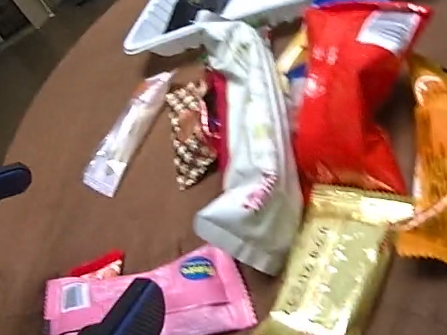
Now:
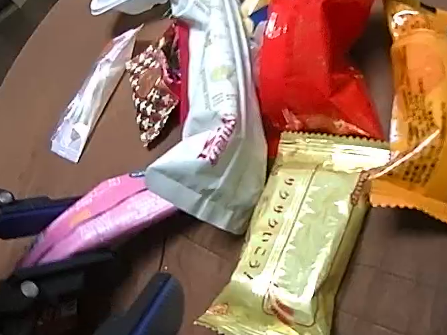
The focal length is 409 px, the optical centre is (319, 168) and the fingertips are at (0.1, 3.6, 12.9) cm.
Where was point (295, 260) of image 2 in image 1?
[328, 300]
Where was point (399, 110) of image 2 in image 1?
[422, 170]
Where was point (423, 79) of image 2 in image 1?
[444, 143]
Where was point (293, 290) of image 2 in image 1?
[327, 326]
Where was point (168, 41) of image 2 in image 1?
[204, 90]
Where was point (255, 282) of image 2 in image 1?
[292, 318]
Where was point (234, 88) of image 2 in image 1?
[274, 146]
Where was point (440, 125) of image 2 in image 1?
out of view
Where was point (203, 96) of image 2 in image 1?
[245, 151]
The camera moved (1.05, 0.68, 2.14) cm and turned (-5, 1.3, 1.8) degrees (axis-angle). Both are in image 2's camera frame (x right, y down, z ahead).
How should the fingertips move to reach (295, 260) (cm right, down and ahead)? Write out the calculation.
Match in image 1: (328, 300)
Lens distortion: small
Without the rotation = (328, 300) rotated by (5, -1.3, -1.8) degrees = (322, 261)
Parallax in x = 322 − 295 = 27 px
Pixels from centre = 322 − 319 = 3 px
Depth = (focal length × move right − pixels from centre × move ahead) ÷ parallax = (409 × 1.05 − 3 × 2.14) ÷ 27 = (429.45 − 6.42) ÷ 27 = 423.03 ÷ 27 = 15.7 cm
Right of the camera = (x − centre x) × depth ÷ focal length = (295 − 319) × 15.7 ÷ 409 = -0.9 cm
Down from the camera = (y − centre y) × depth ÷ focal length = (260 − 168) × 15.7 ÷ 409 = 3.5 cm
From the fingertips = (right, down, depth) − fingertips = (-0.9, 3.5, 15.7) − (0.1, 3.6, 12.9) = (-1.0, -0.1, 2.8) cm
Between the fingers? no
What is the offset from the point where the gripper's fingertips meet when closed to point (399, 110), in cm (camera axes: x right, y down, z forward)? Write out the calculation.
Match in image 1: (422, 170)
Lens distortion: too large to triangulate
Depth by eye ≈ 15.7 cm
Right of the camera = (x − centre x) × depth ÷ focal length = (399 − 319) × 15.7 ÷ 409 = 3.1 cm
Down from the camera = (y − centre y) × depth ÷ focal length = (110 − 168) × 15.7 ÷ 409 = -2.2 cm
From the fingertips = (right, down, depth) − fingertips = (3.1, -2.2, 15.7) − (0.1, 3.6, 12.9) = (3.0, -5.8, 2.8) cm
Between the fingers? no
